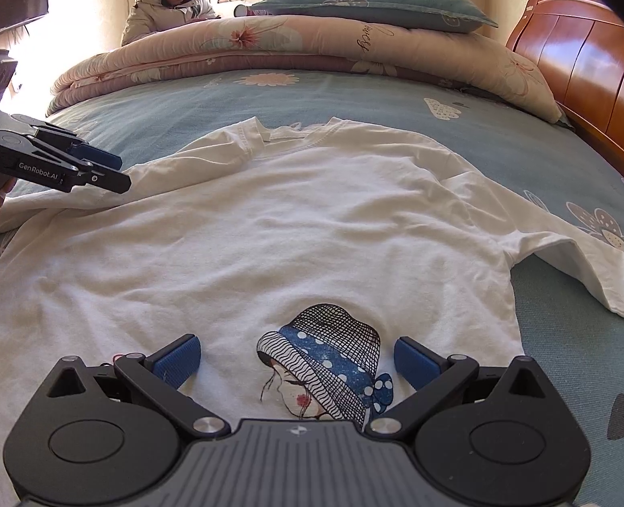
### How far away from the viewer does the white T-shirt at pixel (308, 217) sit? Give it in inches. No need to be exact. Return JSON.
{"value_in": 9}

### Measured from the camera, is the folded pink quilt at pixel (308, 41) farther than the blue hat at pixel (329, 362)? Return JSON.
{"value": true}

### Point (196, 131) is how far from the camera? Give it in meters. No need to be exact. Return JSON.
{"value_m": 0.37}

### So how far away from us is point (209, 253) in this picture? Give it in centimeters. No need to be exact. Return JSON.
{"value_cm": 19}

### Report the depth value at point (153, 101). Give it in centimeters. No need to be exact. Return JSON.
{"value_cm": 53}

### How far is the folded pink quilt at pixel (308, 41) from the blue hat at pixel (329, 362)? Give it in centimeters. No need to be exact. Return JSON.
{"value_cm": 79}

